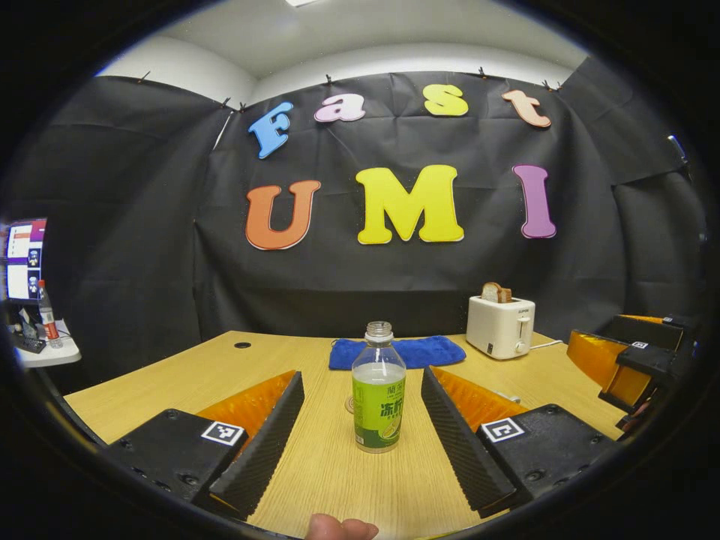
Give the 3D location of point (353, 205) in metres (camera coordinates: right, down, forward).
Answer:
(-0.021, -0.240, 0.764)

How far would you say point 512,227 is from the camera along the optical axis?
66.7cm

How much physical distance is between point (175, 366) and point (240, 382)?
0.659ft

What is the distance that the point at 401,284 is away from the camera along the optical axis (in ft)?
2.32

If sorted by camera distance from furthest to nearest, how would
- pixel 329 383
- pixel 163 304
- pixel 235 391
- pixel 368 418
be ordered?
pixel 163 304 → pixel 329 383 → pixel 235 391 → pixel 368 418

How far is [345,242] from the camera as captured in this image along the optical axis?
2.469 feet

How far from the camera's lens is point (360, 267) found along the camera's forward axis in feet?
2.41

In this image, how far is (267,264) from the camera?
0.79m

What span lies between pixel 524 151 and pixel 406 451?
3.614ft

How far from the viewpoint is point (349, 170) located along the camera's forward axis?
2.573ft

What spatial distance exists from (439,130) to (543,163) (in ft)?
1.48

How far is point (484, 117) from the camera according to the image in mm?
704

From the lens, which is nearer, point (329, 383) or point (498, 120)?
point (329, 383)

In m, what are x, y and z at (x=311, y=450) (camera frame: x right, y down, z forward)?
(-0.062, 0.263, 0.220)

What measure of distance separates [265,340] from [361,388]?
22.71 inches

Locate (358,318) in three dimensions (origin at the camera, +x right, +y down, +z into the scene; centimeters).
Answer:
(-0.4, 17.2, 73.7)

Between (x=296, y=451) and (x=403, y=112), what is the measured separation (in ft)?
3.80

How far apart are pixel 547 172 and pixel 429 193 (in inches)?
20.86

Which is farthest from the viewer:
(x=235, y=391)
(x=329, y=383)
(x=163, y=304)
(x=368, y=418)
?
(x=163, y=304)

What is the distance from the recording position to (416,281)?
2.298 feet

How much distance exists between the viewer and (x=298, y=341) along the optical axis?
698 mm

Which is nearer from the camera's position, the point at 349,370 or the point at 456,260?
the point at 349,370
